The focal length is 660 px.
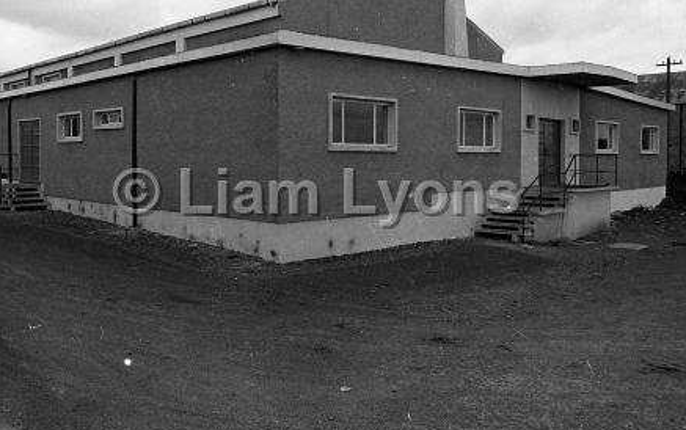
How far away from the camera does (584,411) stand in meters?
5.20

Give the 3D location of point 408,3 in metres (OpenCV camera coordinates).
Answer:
(2.11, -6.78, 21.16)

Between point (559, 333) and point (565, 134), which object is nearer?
point (559, 333)

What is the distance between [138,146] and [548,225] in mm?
9732

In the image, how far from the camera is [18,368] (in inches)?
228

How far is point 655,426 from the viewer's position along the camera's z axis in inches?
194

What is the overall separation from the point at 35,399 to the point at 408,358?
338 centimetres

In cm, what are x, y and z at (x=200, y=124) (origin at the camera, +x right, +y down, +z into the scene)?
(-294, -186, 1346)

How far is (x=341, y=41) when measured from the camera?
12.4m

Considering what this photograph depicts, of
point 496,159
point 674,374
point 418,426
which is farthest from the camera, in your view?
point 496,159

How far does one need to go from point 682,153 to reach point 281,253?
43.5 m

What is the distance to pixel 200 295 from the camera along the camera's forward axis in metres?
9.27

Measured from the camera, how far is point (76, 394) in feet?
17.1

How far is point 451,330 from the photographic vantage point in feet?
25.5

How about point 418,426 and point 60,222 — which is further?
point 60,222

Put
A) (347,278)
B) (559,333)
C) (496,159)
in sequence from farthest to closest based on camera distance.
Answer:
(496,159)
(347,278)
(559,333)

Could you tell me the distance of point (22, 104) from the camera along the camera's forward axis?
66.9 ft

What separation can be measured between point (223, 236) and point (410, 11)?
1169 cm

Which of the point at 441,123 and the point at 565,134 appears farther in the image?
the point at 565,134

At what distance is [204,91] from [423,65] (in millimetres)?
4696

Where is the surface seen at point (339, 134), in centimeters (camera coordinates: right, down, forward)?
(-6, -158, 1286)

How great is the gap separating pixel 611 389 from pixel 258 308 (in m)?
4.47

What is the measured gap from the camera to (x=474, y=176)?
15.8 m
